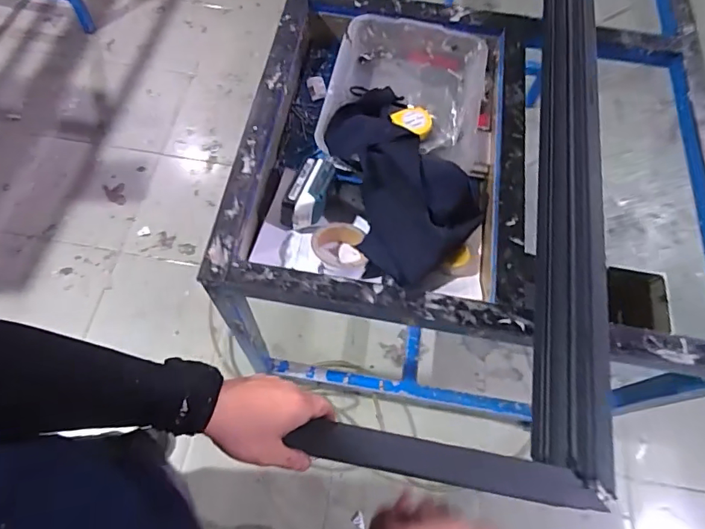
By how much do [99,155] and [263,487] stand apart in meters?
1.290

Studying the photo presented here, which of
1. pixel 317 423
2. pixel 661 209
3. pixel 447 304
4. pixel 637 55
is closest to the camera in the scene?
pixel 317 423

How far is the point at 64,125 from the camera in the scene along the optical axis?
179.8 centimetres

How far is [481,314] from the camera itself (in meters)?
0.683

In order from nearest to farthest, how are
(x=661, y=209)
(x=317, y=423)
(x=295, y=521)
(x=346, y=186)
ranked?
1. (x=317, y=423)
2. (x=346, y=186)
3. (x=295, y=521)
4. (x=661, y=209)

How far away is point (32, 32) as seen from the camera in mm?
1967

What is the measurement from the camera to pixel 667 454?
1406 millimetres

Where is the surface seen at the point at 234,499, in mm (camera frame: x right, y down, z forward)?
(-321, 633, 1309)

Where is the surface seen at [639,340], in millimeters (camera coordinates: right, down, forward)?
(396, 103, 677)

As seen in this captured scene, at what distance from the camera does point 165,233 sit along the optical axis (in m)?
1.611

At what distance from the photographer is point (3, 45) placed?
6.518 ft

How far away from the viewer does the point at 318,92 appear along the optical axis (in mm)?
961

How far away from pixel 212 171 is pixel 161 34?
81.9cm

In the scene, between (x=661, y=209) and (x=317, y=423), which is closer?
(x=317, y=423)

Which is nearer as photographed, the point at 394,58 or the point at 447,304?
the point at 447,304

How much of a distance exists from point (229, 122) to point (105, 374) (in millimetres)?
1535

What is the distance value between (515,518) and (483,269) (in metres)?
0.993

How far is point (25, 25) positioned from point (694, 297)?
2.858 m

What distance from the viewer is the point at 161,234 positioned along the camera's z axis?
1612mm

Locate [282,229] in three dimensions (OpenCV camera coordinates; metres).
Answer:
(-0.121, -0.060, 0.815)

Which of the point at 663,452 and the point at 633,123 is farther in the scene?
the point at 633,123

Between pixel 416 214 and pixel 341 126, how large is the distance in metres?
0.203

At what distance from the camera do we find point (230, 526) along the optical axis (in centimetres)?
127.1
